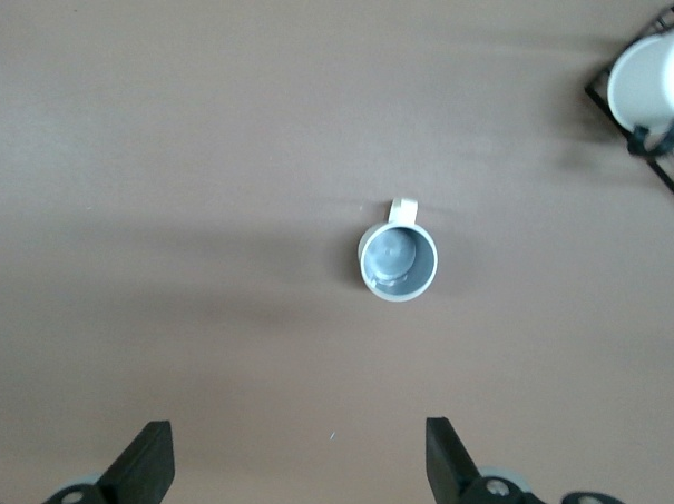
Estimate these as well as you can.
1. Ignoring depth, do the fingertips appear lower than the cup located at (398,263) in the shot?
Yes.
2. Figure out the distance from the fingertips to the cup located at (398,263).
Roughly 39.9 cm.
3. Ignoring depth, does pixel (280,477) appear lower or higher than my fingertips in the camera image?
Lower.
